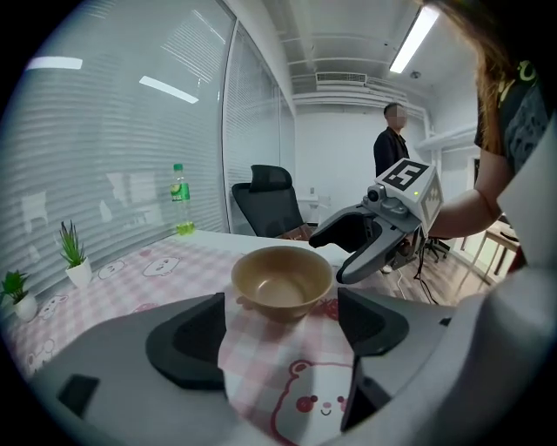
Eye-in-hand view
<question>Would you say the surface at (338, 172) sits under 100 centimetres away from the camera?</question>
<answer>No</answer>
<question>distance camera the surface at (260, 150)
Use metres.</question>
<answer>It's 1.045 metres away.</answer>
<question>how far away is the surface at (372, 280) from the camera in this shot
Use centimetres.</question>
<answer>Depth: 18.7 centimetres.</answer>
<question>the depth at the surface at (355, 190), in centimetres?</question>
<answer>It's about 245.7 centimetres away.</answer>
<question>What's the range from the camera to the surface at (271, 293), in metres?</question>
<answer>Somewhere near 0.169 metres.</answer>
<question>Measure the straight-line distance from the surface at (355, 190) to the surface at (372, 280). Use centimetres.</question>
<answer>Best guess: 278.7 centimetres.</answer>
